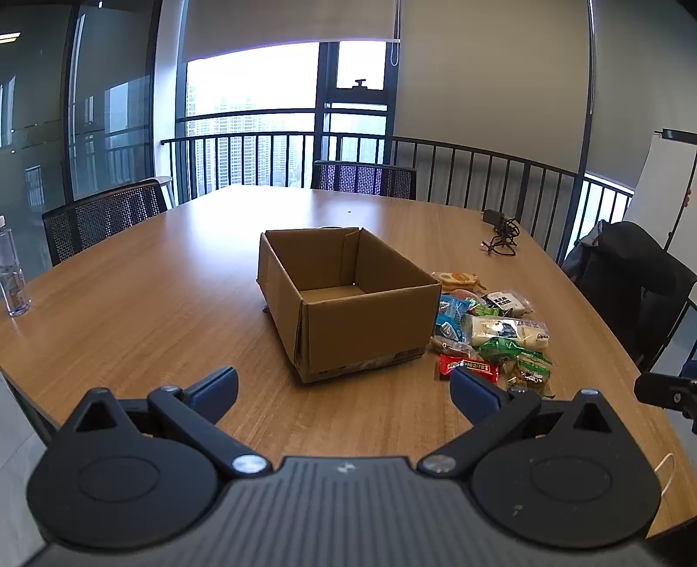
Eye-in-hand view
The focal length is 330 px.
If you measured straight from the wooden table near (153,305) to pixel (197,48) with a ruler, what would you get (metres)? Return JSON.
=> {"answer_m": 2.583}
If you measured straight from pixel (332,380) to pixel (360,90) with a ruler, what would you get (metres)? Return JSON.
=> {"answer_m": 2.140}
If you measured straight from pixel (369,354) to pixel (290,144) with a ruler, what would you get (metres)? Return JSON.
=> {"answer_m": 2.015}
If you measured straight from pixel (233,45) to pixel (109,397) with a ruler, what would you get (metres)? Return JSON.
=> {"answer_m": 2.660}
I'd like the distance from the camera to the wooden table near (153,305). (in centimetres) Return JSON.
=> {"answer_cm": 44.0}
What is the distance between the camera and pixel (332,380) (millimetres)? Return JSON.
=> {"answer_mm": 339}
